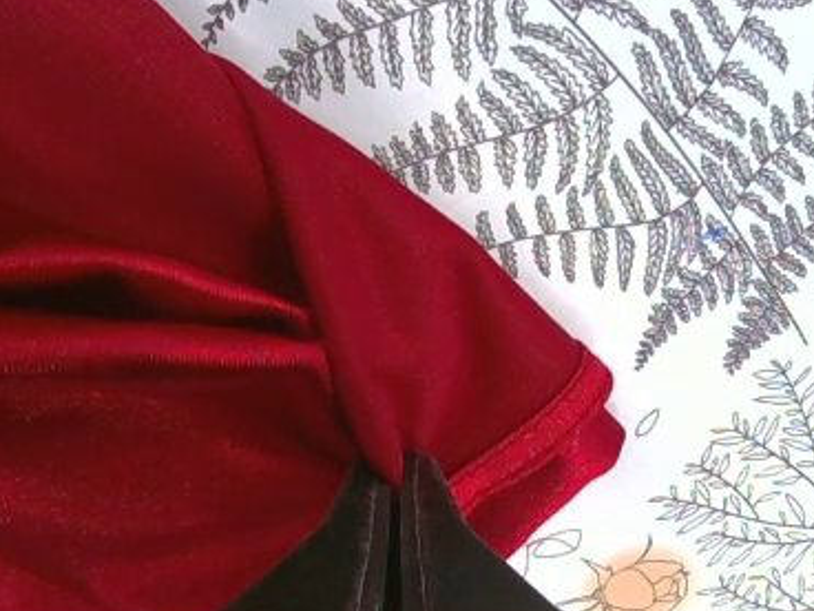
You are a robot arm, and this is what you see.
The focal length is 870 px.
I need to move sideways to line up with the red cloth at (x=63, y=319), and the move is 1.8 in left.
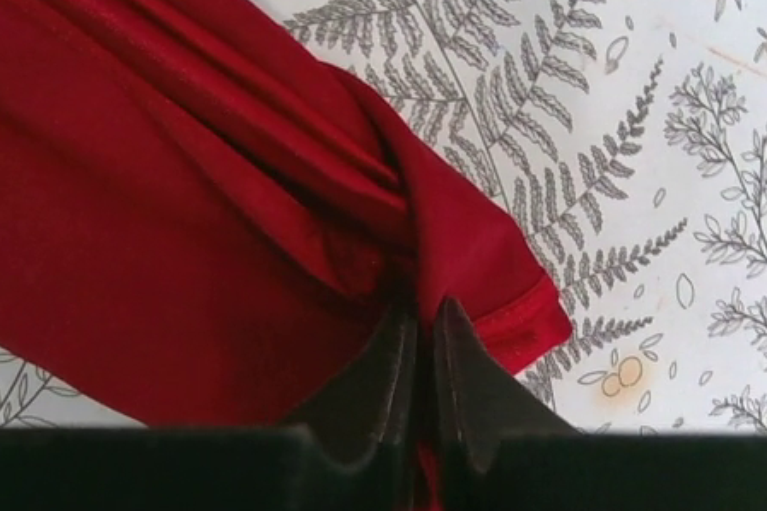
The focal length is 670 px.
I need to move sideways to line up with the red cloth at (x=161, y=202), and the move is 2.0 in left.
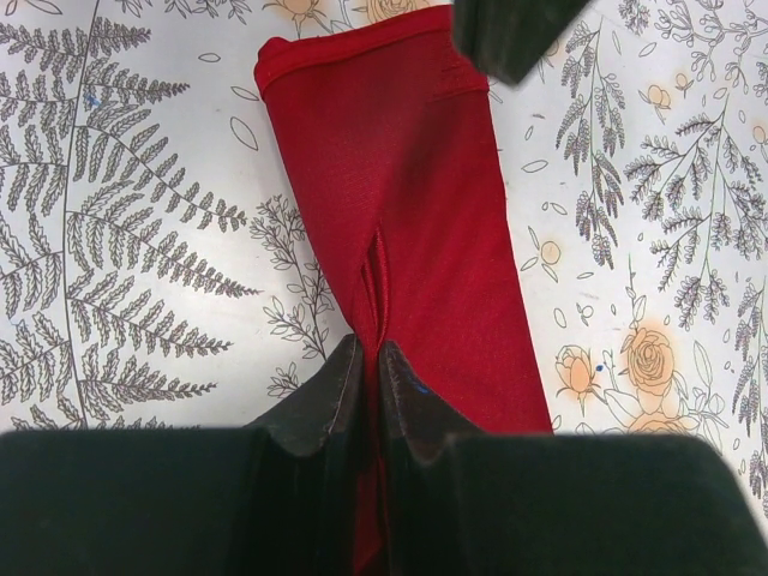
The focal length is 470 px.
I need to move sideways to line up with the red cloth at (x=379, y=113), and the move is 0.1 in right.
